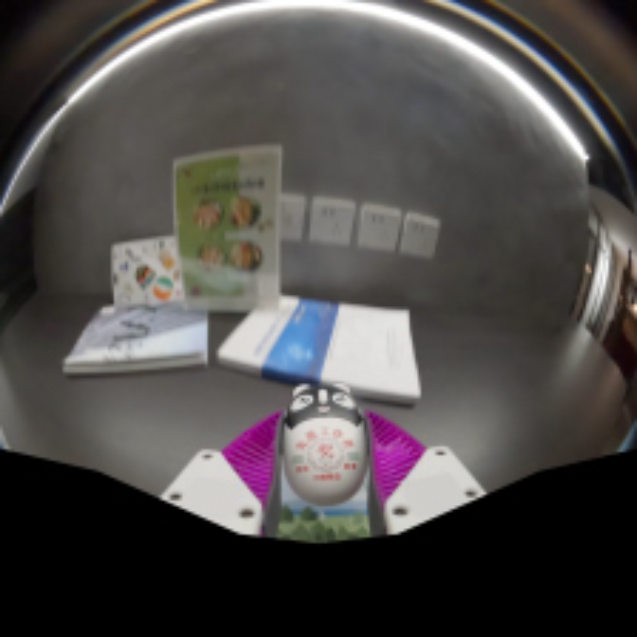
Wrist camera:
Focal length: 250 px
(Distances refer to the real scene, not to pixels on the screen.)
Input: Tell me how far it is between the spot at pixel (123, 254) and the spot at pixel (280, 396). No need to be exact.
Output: 0.50m.
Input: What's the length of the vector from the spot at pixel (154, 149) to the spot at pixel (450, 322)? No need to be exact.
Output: 0.84m.
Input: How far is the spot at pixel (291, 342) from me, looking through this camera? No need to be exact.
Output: 0.39m.
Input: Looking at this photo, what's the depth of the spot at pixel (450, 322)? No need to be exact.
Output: 0.57m.
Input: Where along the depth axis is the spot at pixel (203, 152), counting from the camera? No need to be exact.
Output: 0.39m.
